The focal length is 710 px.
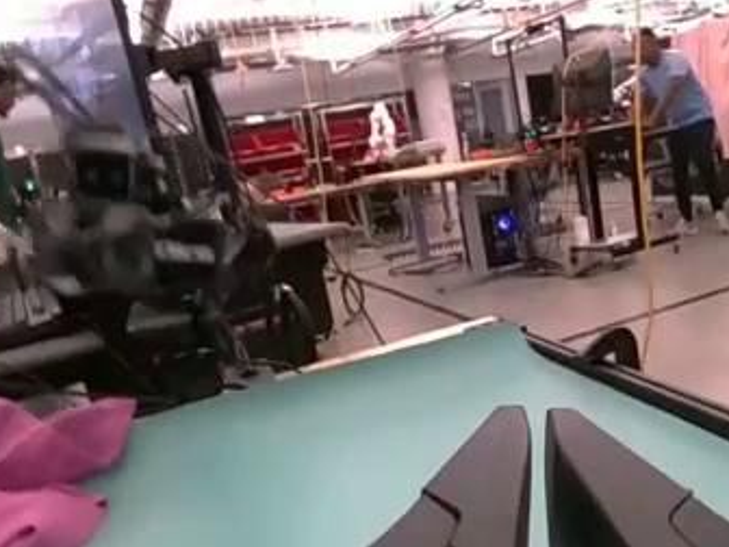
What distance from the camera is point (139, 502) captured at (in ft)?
1.992

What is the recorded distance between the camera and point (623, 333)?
0.739 meters

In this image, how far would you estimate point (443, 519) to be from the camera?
6.8cm

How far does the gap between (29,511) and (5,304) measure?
751 millimetres

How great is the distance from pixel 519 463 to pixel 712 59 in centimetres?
571.5

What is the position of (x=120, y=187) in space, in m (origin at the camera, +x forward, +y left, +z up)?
(0.631, 0.201, 0.071)

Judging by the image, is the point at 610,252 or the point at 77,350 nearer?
the point at 77,350

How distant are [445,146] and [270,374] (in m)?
4.457

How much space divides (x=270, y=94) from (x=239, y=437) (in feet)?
15.400

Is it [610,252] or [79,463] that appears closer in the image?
[79,463]

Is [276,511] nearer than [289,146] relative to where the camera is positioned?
Yes

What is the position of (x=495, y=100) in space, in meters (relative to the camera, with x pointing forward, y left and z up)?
(5.234, -0.986, 1.275)

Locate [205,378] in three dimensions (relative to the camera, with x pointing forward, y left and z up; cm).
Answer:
(82.0, 17.5, -11.9)

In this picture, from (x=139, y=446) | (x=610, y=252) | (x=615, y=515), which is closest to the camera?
(x=615, y=515)

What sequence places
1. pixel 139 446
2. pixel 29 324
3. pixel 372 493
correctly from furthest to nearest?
pixel 29 324, pixel 139 446, pixel 372 493

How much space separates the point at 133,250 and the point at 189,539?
8.91 inches

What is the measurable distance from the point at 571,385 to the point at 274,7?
186.64 inches

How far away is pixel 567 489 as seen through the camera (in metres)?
0.079

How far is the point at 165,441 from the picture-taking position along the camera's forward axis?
0.738 metres

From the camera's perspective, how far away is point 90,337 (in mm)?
991

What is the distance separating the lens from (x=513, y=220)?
192.95 inches

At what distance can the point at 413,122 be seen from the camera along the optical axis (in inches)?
208.31

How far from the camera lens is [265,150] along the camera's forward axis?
5.123 metres
